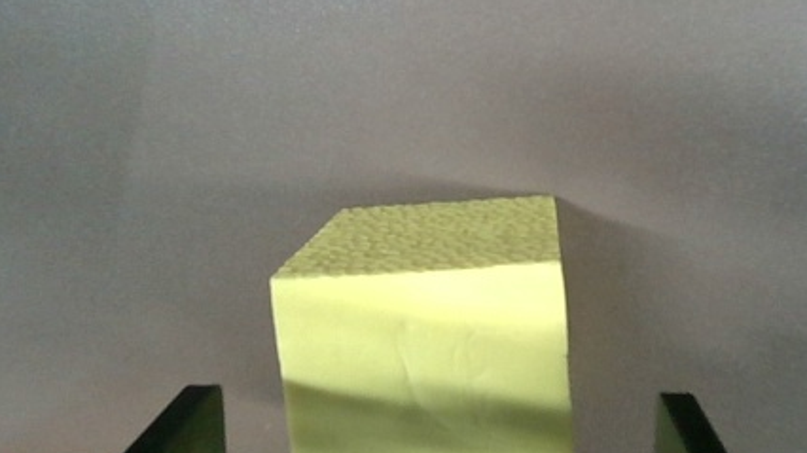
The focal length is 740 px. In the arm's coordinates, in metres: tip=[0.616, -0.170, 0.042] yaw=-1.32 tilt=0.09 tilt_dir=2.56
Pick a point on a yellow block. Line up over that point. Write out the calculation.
Yellow block: pixel (425, 383)
Where the gripper would land: (441, 429)
Gap right in the picture ≈ -0.001 m
Gap up in the picture ≈ 0.016 m
Picture right, in the arm's axes = (cos(yaw), sin(yaw)) = (cos(-1.32), sin(-1.32)) = (0.248, -0.969)
Picture up, in the arm's axes = (-sin(yaw), cos(yaw)) = (0.969, 0.248)
Move = gap right * picture right + gap up * picture up = -0.001 * (0.248, -0.969) + 0.016 * (0.969, 0.248) = (0.015, 0.005) m
Target = tip + move = (0.616, -0.170) + (0.015, 0.005) = (0.631, -0.165) m
Distance to move = sqrt(0.015^2 + 0.005^2) = 0.016 m
Lined up to begin with (within 0.02 m)? 0.016 < 0.02, so yes
